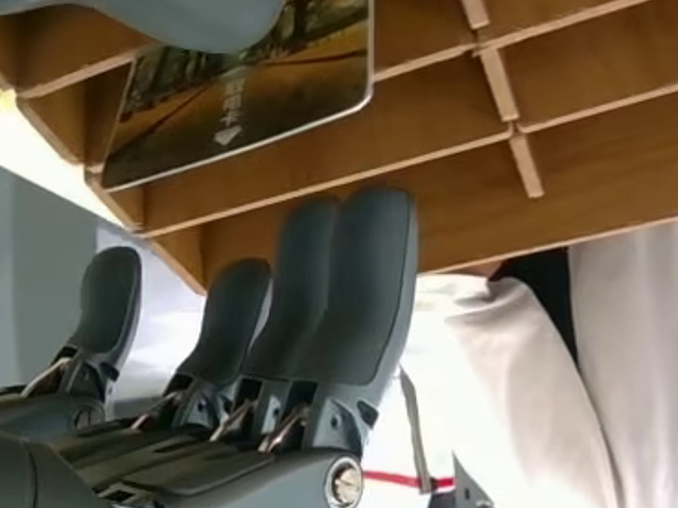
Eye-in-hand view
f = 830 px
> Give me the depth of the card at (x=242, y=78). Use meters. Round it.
approximately 0.13 m
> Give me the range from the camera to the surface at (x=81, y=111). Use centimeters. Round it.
approximately 17 cm
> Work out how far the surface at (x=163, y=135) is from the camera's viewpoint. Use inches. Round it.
approximately 5 in
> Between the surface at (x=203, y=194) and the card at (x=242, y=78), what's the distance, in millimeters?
approximately 59 mm
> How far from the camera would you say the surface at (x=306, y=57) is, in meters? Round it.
approximately 0.13 m
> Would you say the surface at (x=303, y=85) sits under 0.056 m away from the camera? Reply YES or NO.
NO
